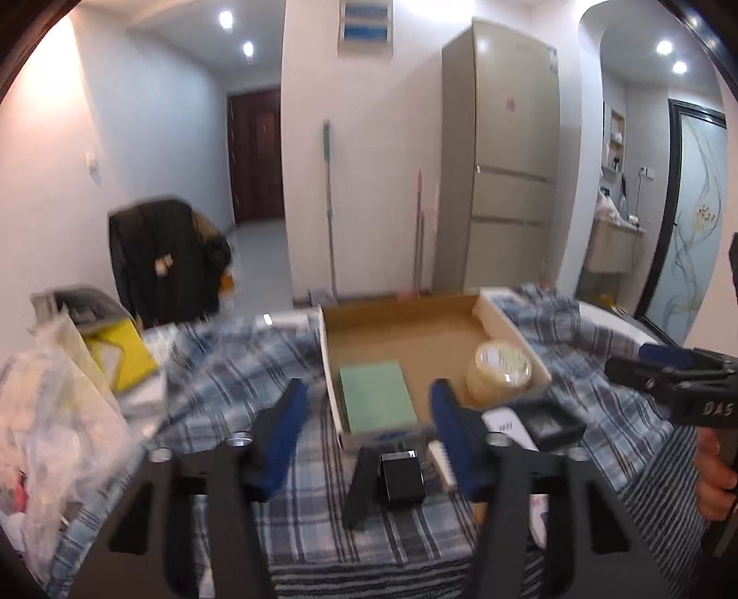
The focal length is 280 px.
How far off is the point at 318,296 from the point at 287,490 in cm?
170.6

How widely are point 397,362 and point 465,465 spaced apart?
26.1 cm

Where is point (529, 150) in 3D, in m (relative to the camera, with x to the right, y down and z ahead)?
(0.793, -0.794, 1.070)

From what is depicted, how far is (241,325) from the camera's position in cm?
41.4

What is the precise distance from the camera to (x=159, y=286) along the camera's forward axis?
109.8cm

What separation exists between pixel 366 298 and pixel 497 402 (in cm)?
170.5

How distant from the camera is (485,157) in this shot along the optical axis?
1096mm

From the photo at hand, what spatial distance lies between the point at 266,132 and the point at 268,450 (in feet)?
14.485

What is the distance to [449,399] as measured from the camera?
0.313 ft

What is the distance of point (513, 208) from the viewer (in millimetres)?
1234

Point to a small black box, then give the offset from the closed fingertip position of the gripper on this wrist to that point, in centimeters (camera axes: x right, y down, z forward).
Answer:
(401, 475), offset (2.7, 9.5, 6.6)

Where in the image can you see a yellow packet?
[125,355]

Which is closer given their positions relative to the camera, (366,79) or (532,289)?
(532,289)

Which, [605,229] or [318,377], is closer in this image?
[318,377]

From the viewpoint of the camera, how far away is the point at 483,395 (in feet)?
0.920

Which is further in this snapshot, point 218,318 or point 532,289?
point 218,318

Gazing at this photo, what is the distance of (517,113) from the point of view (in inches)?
38.15

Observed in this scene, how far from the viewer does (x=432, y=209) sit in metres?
1.672

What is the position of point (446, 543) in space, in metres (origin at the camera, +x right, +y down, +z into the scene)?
(0.061, 0.184, 0.161)
